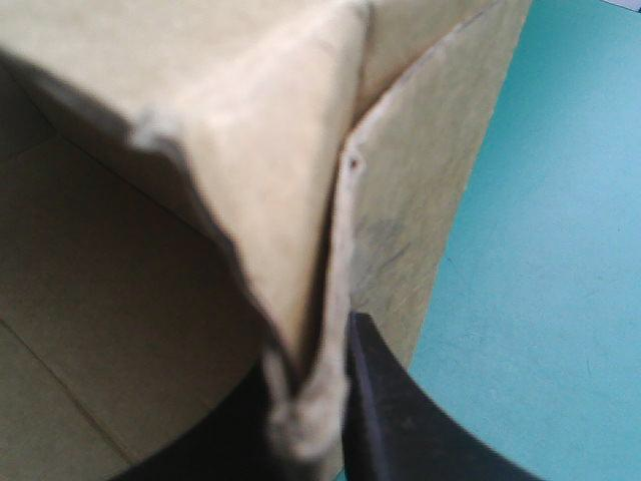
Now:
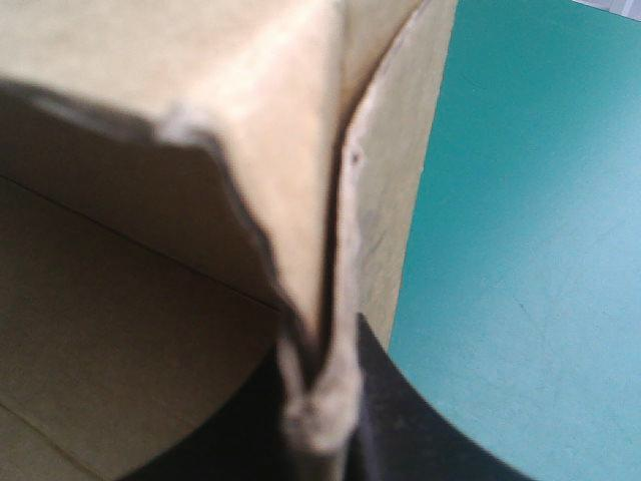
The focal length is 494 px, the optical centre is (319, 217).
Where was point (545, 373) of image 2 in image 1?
[487, 321]
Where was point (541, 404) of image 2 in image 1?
[482, 351]
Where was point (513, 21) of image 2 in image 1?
out of view
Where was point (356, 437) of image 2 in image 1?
on the gripper
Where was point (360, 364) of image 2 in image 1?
on the gripper
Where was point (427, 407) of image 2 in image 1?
on the gripper
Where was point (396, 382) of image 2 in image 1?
on the gripper
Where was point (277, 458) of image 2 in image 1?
on the gripper
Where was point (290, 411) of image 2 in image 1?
on the gripper
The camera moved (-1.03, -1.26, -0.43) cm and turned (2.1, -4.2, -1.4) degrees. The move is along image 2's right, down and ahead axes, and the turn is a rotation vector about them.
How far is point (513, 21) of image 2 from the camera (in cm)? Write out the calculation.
In image 1: out of view, so can't triangulate
Depth by eye ≈ 47.1 cm
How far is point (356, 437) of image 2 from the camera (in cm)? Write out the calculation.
In image 1: it moves with the camera, so can't triangulate
Depth by eye ≈ 7.1 cm
